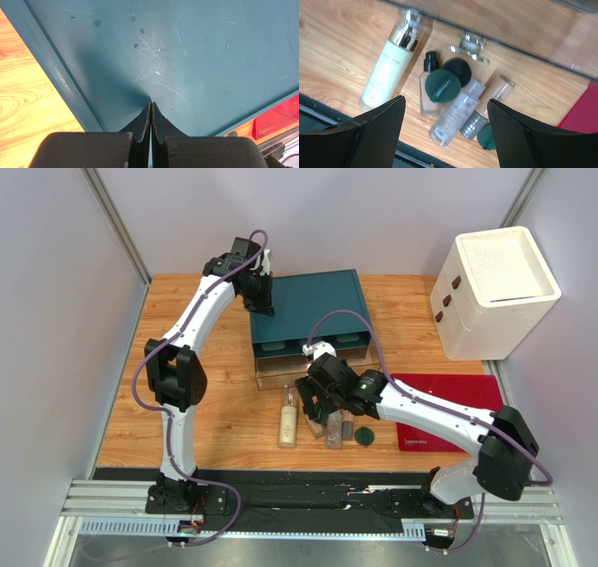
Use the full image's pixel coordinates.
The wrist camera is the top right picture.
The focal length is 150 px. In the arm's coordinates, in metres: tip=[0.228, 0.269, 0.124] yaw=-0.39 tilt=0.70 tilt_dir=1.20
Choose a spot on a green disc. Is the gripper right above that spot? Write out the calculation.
Green disc: pixel (442, 86)
Going straight down, the gripper lands at: (447, 87)
Error right in the picture ≈ -0.007 m
Error up in the picture ≈ 0.002 m
Picture right, in the arm's axes = (cos(yaw), sin(yaw)) = (cos(-0.39), sin(-0.39)) = (0.925, -0.380)
Picture up, in the arm's axes = (-sin(yaw), cos(yaw)) = (0.380, 0.925)
Move = error right × picture right + error up × picture up = -0.007 × (0.925, -0.380) + 0.002 × (0.380, 0.925) = (-0.006, 0.005) m
New position = tip + move = (0.228, 0.269) + (-0.006, 0.005) = (0.222, 0.274) m
Length of the move = √((-0.006)² + 0.005²) = 0.008 m
Lined up (within 0.02 m)? 0.008 < 0.02, so yes
